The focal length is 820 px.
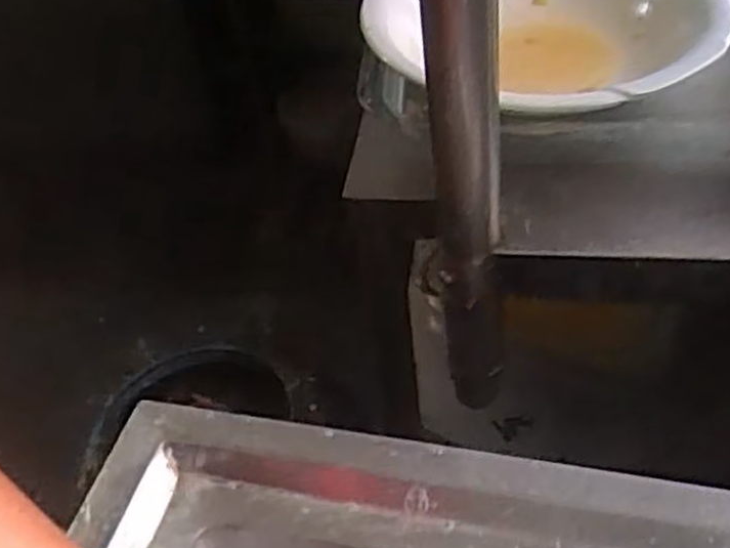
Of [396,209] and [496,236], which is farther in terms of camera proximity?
[396,209]

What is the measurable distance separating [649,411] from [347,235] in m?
1.21

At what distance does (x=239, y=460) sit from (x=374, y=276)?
5.241ft

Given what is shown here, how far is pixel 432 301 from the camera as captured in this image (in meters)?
1.22

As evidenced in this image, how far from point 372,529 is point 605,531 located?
15.0 cm

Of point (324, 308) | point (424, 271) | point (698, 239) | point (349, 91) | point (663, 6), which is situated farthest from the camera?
point (324, 308)

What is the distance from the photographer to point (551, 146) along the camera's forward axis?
63.7 cm

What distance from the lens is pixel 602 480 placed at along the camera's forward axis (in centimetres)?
54.1

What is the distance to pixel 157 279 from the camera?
2336mm

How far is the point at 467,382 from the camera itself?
71.8 cm

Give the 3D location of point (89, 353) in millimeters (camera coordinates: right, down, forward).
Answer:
(-763, 220, 2301)

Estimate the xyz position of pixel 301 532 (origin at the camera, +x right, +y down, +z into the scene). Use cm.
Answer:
(-4.2, 17.1, 55.3)

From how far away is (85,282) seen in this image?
2286mm

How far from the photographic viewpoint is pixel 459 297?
631mm

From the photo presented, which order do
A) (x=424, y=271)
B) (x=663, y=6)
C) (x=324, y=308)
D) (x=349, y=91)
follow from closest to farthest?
1. (x=663, y=6)
2. (x=424, y=271)
3. (x=349, y=91)
4. (x=324, y=308)

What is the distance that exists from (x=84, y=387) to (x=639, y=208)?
2.00 metres

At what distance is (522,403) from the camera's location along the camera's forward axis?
3.746 ft

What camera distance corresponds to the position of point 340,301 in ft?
7.30

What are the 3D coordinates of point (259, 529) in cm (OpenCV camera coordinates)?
(-7.0, 17.1, 55.8)

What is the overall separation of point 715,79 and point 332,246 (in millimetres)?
1591

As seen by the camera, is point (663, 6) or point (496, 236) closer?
point (496, 236)

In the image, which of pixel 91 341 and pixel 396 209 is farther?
pixel 91 341

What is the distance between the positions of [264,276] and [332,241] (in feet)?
0.73
